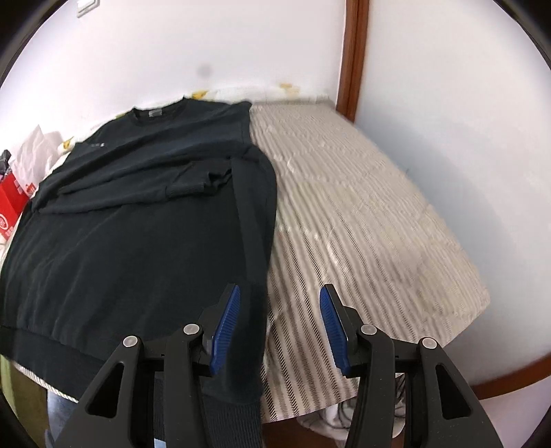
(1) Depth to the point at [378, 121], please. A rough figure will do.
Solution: approximately 19 inches
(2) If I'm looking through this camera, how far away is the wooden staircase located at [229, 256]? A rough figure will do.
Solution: I don't see the wooden staircase anywhere in the frame.
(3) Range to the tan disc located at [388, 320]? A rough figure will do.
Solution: No tan disc in view, so I can't say.
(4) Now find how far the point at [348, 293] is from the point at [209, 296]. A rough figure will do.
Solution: approximately 5 inches
